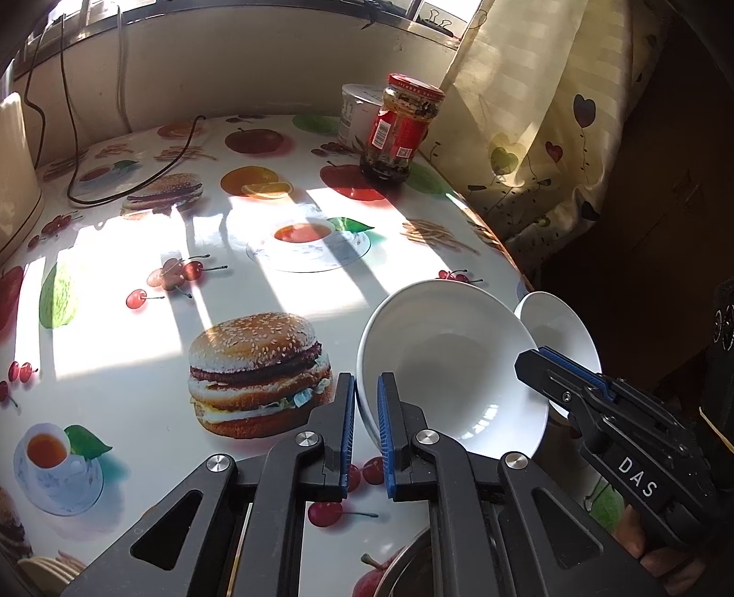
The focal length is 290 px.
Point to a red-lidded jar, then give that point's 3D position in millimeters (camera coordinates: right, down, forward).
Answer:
(402, 130), at (39, -183, 274)

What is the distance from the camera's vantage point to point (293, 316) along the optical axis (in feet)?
0.650

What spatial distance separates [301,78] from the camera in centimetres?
36.6

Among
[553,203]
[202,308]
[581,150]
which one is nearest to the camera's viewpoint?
[202,308]

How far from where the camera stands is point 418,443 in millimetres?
74

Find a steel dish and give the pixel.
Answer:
(412,571)

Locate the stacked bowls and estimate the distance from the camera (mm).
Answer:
(449, 369), 161 mm

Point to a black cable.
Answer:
(136, 188)

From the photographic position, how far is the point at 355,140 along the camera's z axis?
0.350m

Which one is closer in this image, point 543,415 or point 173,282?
point 543,415

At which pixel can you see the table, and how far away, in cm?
(131, 369), 13.7 cm

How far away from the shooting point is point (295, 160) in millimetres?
316

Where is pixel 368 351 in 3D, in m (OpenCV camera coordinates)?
(0.001, 0.024, 0.130)

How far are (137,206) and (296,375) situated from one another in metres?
0.233

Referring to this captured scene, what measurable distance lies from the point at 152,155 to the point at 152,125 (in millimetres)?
125

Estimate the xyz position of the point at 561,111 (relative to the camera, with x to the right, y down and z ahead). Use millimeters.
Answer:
(376, -364, 370)

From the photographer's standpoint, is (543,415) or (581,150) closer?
(543,415)

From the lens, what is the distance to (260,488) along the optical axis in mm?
55

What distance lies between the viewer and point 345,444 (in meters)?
0.077

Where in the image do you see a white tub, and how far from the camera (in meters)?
(355, 112), 0.317 meters

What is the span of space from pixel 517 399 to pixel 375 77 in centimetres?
53.6

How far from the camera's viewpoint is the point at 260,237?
230 millimetres

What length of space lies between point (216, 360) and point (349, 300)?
0.350 ft
